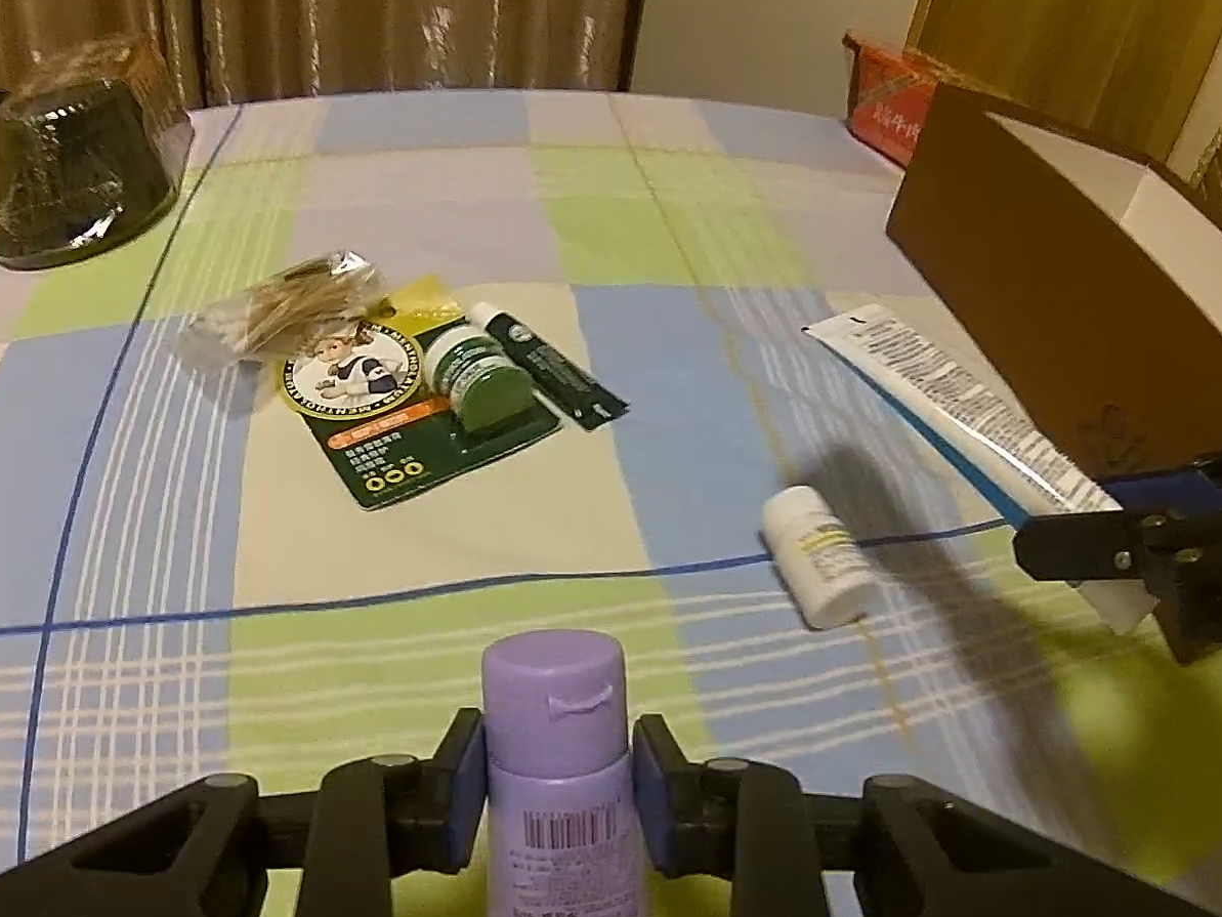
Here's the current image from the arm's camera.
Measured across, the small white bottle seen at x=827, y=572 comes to 2.7 cm.
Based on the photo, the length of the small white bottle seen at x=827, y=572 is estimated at 5.1 cm.
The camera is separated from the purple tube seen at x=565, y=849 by 13.1 cm.
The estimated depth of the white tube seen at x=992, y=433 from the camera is 19.2 cm.
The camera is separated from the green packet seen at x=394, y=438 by 28.2 cm.
